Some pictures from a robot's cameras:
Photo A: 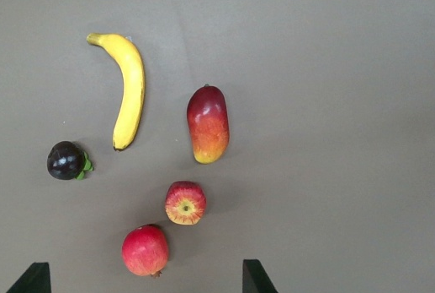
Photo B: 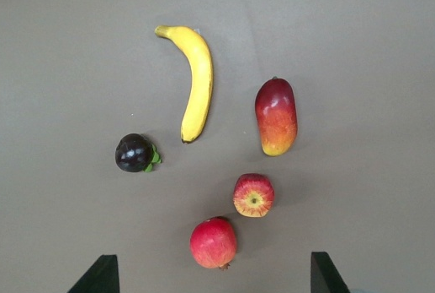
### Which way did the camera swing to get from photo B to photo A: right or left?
right

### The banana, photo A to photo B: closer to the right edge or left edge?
right edge

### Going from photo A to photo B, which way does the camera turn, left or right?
left

